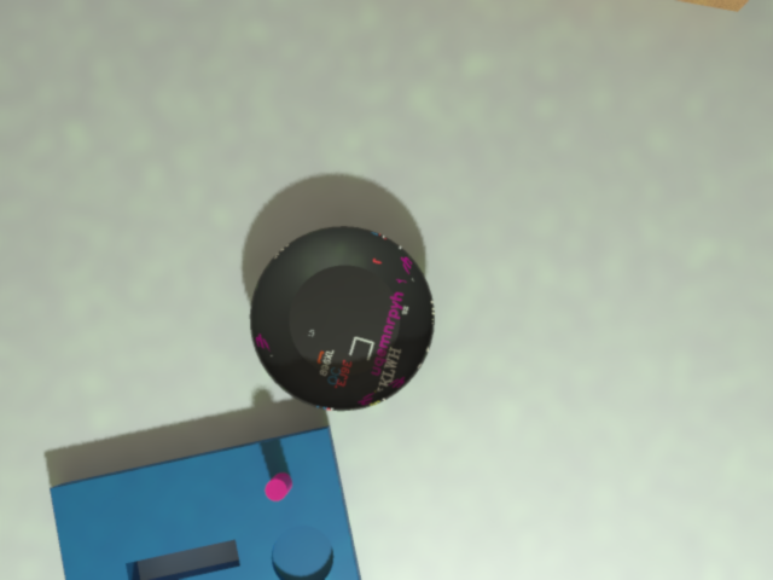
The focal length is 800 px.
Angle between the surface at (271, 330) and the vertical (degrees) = 42
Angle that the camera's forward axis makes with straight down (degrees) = 5
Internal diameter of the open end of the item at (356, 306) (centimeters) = 10
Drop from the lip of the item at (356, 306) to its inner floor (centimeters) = 2
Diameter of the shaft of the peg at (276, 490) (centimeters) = 1
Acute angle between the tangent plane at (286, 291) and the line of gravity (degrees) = 47
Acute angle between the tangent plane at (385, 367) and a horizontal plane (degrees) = 43
